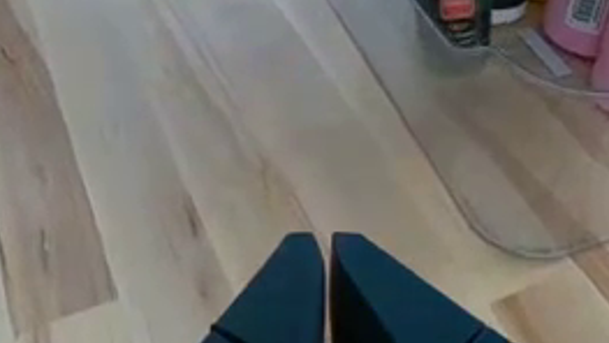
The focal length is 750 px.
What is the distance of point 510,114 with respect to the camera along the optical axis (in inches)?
14.79

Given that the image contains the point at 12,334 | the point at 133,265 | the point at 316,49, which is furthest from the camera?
the point at 316,49

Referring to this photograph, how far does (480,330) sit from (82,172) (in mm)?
306

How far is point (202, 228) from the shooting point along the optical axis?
1.086 ft

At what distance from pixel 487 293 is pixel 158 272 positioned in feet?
0.45

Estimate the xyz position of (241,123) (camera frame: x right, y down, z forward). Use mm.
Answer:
(-32, -24, 372)

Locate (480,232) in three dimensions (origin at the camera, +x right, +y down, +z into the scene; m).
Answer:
(0.076, 0.026, 0.329)

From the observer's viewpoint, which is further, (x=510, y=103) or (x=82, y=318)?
(x=510, y=103)

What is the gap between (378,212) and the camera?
336 millimetres

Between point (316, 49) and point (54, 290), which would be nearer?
point (54, 290)

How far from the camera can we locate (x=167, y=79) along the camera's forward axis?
15.53 inches

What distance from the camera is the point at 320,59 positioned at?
1.326ft

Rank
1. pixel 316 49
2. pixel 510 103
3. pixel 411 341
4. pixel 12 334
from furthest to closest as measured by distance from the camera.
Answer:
pixel 316 49 > pixel 510 103 > pixel 12 334 > pixel 411 341

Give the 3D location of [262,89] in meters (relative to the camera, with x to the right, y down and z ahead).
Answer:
(-0.022, -0.043, 0.390)

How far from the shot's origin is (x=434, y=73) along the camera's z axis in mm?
396

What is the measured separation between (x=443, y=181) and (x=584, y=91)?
94mm

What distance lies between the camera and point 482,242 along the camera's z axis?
1.069 ft

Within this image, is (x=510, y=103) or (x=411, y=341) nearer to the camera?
(x=411, y=341)

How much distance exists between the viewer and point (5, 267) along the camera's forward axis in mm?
318

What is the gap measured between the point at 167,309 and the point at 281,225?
0.204 ft

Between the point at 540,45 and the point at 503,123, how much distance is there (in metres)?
0.07

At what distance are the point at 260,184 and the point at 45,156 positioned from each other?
0.11m

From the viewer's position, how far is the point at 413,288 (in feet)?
0.27
